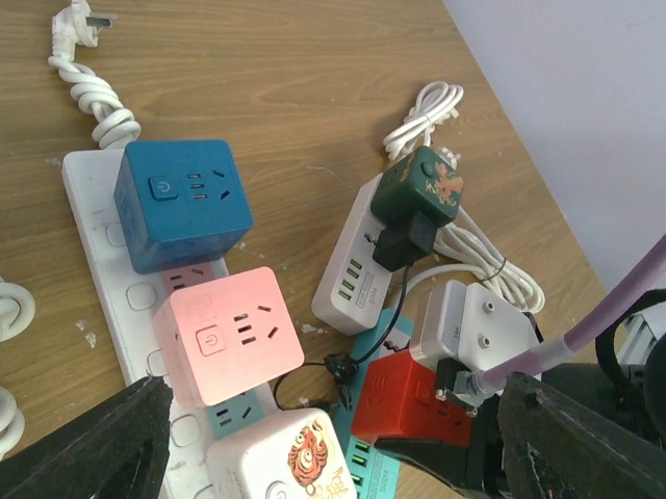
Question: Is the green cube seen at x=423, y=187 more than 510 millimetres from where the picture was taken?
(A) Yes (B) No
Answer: B

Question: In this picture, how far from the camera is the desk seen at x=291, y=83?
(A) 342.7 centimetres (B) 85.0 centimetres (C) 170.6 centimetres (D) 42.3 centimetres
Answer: D

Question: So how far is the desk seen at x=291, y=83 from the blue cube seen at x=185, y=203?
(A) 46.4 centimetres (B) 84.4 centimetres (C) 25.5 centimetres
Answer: C

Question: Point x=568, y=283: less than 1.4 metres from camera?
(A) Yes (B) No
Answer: A

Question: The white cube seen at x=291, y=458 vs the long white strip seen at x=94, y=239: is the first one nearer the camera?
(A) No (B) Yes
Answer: B

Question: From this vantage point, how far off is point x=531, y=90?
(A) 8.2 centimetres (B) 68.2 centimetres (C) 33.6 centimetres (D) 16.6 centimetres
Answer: B

